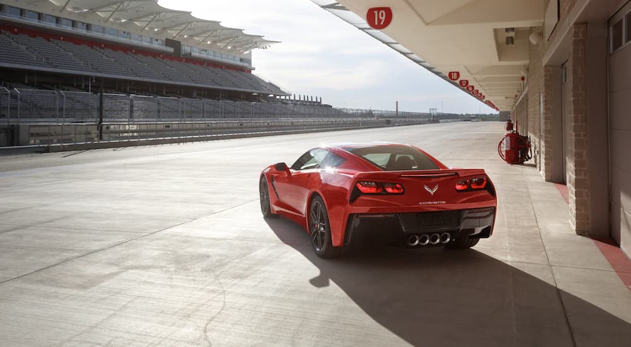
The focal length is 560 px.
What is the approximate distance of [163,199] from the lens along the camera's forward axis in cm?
1025

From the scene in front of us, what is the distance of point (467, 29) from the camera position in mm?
16562

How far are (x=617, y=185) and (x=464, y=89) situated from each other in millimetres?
47992

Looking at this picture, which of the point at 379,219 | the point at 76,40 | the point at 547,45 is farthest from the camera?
the point at 76,40

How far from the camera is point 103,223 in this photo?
7.84 metres

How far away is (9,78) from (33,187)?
1753 inches

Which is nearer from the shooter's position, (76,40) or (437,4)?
(437,4)

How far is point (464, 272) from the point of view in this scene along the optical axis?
532cm

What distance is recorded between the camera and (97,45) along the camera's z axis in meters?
65.2

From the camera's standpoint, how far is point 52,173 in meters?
15.4

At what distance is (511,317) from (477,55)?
1994cm

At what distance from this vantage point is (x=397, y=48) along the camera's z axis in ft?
81.8

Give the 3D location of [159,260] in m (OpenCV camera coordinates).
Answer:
(-1.62, 0.90, 5.80)

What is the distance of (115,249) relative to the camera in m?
6.30

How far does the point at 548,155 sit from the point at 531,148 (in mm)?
7175

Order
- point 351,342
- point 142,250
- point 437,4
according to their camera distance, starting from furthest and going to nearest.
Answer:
point 437,4, point 142,250, point 351,342

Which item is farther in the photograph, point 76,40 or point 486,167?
point 76,40

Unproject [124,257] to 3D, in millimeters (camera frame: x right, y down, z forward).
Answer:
(-2023, 886, 5949)

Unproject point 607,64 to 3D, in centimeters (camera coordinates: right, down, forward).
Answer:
(349, -130, 671)

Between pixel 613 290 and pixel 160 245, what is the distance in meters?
4.66

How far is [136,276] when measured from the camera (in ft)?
17.2

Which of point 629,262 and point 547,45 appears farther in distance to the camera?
point 547,45

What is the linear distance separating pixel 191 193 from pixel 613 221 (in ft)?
24.3
